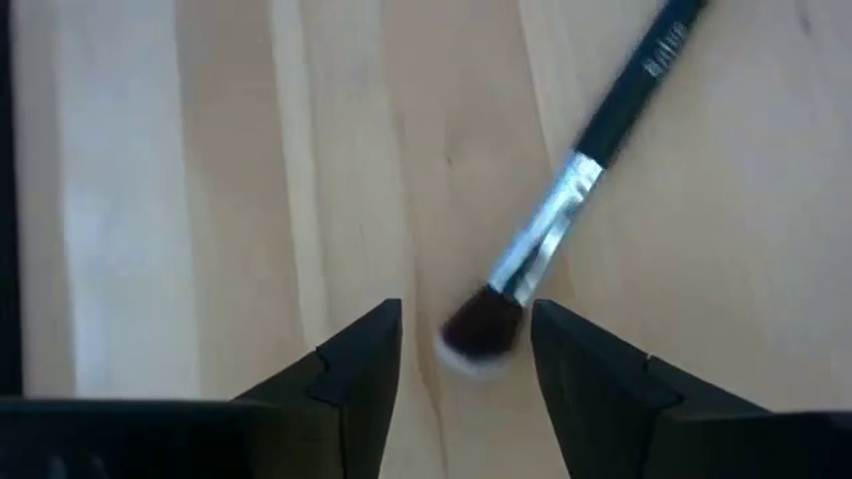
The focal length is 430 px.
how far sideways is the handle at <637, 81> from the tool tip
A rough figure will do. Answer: Right 5 cm.
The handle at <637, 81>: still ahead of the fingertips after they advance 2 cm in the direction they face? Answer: Yes.
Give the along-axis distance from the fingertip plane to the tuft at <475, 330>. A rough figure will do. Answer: 2 cm.
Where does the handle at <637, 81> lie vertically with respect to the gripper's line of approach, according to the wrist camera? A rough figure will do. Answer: Up 6 cm.
